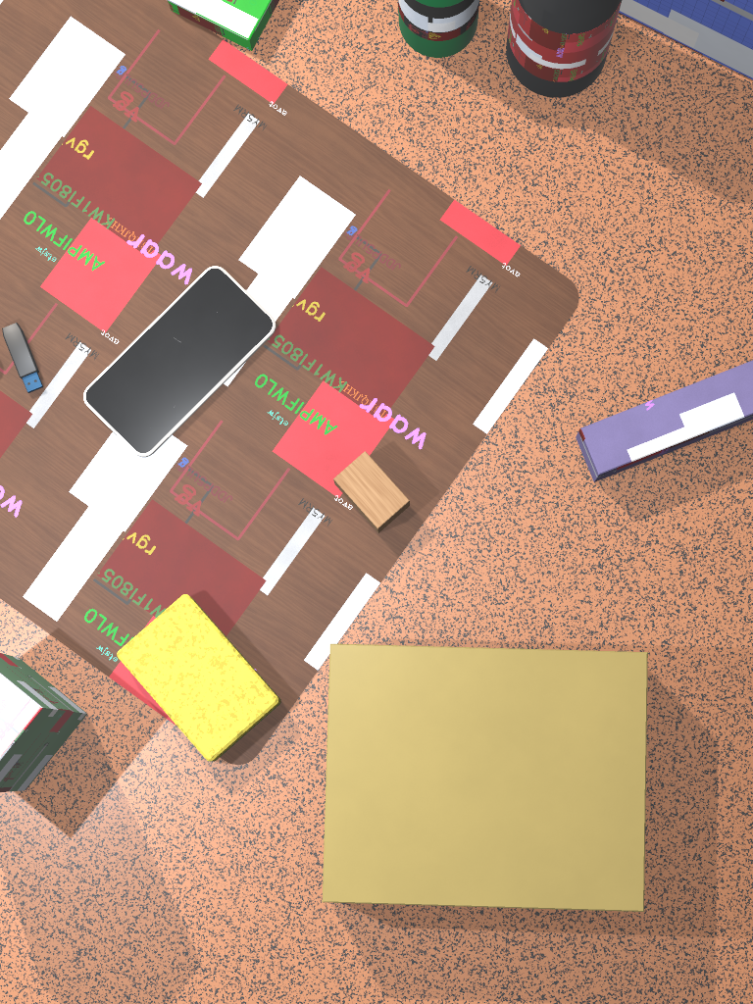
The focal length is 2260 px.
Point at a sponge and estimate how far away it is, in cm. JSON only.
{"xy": [198, 677], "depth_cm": 162.0}
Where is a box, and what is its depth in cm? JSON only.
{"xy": [485, 778], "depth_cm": 156.2}
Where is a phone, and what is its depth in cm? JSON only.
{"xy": [179, 361], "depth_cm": 167.1}
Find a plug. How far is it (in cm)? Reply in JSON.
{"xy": [22, 357], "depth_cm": 167.1}
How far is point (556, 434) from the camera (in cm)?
166.9
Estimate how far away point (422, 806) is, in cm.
156.1
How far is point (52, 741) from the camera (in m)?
1.594
